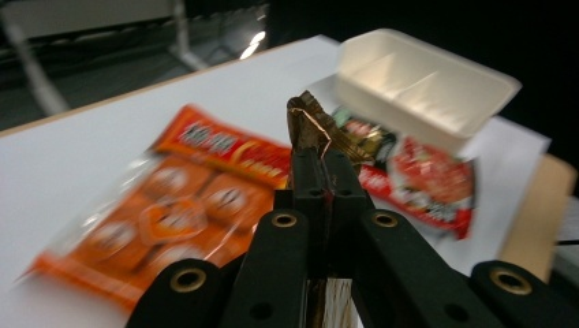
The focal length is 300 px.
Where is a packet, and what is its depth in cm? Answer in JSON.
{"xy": [182, 212], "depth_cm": 28.3}
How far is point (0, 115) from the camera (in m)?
1.283
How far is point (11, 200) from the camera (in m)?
0.294
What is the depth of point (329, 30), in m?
1.304
